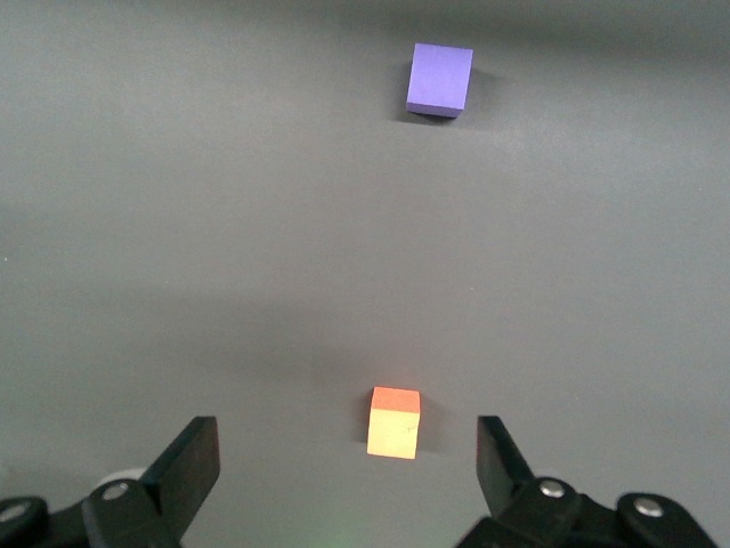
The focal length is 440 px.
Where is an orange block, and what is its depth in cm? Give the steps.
Pixel: (394, 422)
Edge pixels: (390, 456), (397, 388)
Apparent span = √((397 − 390)² + (456 − 388)²) = 68 px
Physical span ≈ 8.5 cm
Depth = focal length × physical span ÷ apparent span = 440 × 8.5 ÷ 68 = 55.0 cm
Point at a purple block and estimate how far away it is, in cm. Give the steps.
Pixel: (439, 79)
Edge pixels: (410, 76), (468, 85)
Apparent span = √((468 − 410)² + (85 − 76)²) = 59 px
Physical span ≈ 6.1 cm
Depth = focal length × physical span ÷ apparent span = 440 × 6.1 ÷ 59 = 45.5 cm
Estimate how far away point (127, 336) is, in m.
0.61
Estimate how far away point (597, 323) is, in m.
0.55
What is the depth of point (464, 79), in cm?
46.2
